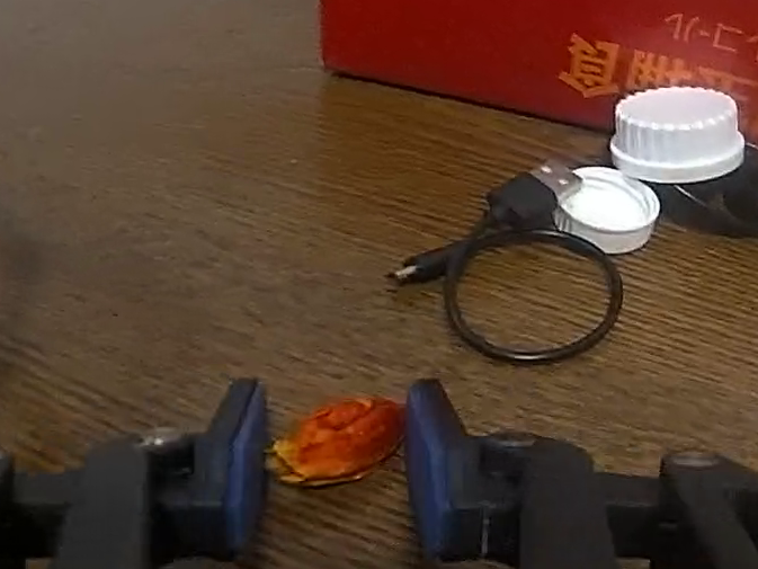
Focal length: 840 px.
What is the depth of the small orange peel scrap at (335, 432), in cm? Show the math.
Real size ≈ 1.6 cm
Opposite edges: (329, 403), (347, 481)
Size in pixels = √((347 - 329)² + (481 - 403)²) = 80 px
Depth = focal length · real size / size in pixels = 840 · 1.6 / 80 = 16.8 cm
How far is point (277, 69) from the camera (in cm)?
31.7
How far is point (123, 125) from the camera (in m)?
0.285
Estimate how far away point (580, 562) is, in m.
0.069
